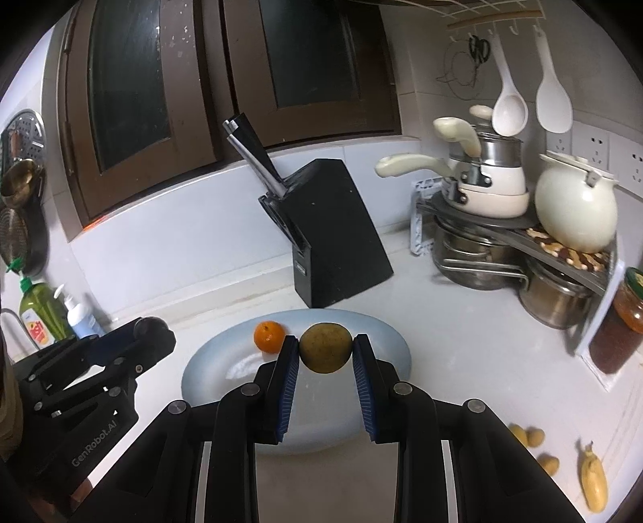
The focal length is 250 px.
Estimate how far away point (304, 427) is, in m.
0.240
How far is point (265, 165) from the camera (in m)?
0.280
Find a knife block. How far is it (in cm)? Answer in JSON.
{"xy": [333, 237], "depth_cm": 36.0}
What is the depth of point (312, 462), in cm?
20.6
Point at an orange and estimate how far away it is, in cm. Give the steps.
Pixel: (269, 336)
Edge pixels: (262, 352), (275, 321)
Size in pixels = √((275 − 262)² + (352 − 321)²) = 34 px
True size ≈ 4.8 cm
Distance = focal length × true size / size in pixels = 250 × 4.8 / 34 = 35.3 cm
